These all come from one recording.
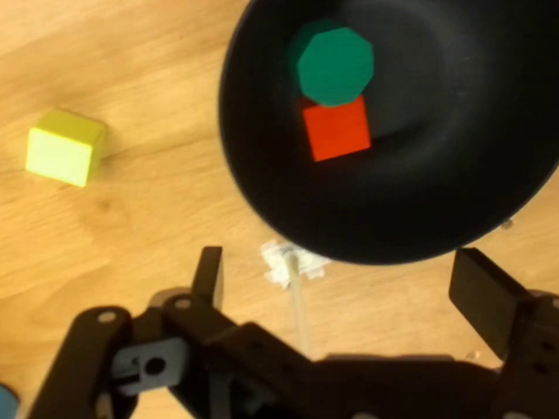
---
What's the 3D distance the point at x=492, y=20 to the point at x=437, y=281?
191 mm
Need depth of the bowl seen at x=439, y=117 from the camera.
266 mm
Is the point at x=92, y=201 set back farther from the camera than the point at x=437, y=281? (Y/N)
N
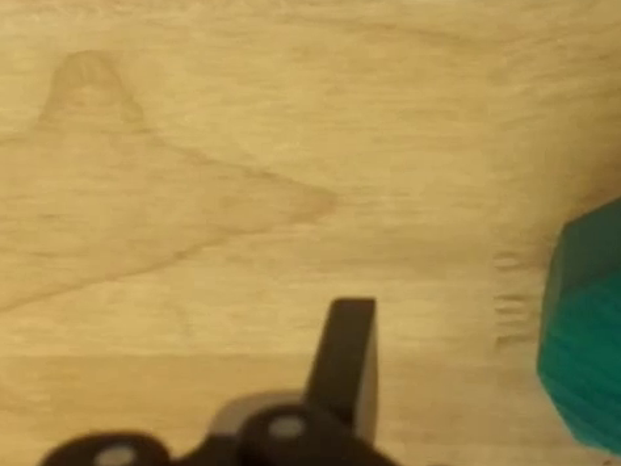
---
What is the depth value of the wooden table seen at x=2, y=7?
212 mm
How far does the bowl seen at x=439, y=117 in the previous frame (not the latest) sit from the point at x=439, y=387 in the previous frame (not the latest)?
210 mm
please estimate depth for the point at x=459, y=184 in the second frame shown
198 mm
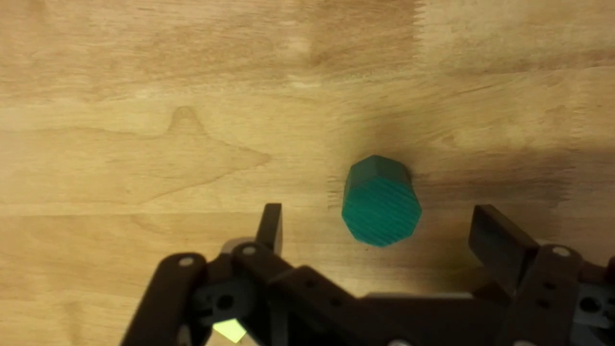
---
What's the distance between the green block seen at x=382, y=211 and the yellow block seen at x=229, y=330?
133 mm
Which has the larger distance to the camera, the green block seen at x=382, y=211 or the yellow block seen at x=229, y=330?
The yellow block
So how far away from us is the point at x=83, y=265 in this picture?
266 mm
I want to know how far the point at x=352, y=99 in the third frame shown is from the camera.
197 mm
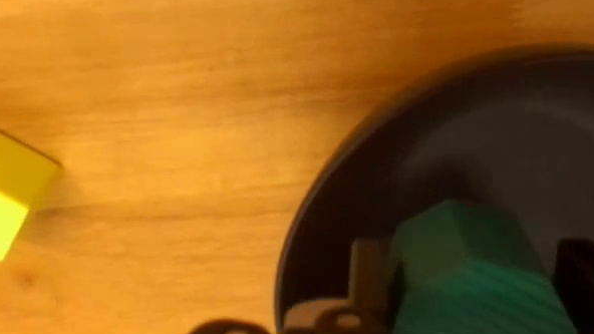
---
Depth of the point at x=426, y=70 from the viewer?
264 mm
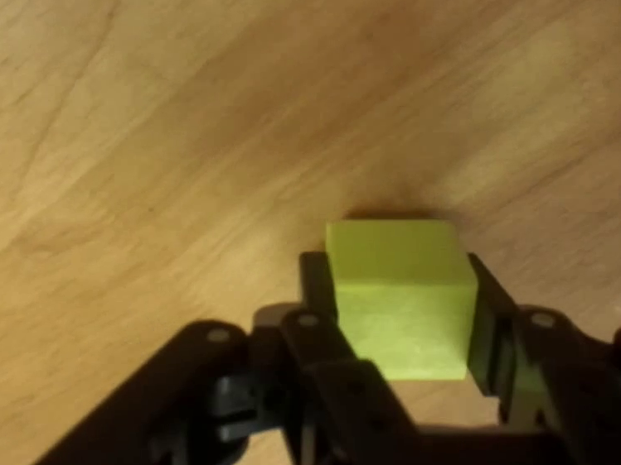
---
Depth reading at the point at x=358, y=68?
161 mm
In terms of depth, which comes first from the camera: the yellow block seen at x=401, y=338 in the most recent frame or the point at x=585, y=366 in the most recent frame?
The point at x=585, y=366 in the most recent frame
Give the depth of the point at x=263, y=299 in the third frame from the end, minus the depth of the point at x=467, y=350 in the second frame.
-109 mm
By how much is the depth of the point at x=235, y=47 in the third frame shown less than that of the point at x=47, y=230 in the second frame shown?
32 mm
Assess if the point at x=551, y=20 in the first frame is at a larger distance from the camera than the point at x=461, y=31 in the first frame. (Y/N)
N
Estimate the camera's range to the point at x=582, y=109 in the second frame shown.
186 mm
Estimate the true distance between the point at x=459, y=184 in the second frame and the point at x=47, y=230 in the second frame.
95 mm
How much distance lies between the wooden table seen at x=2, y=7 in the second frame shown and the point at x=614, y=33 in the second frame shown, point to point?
127 mm
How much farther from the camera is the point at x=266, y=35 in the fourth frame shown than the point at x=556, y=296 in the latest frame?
69 mm
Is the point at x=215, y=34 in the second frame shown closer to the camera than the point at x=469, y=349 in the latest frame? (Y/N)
N
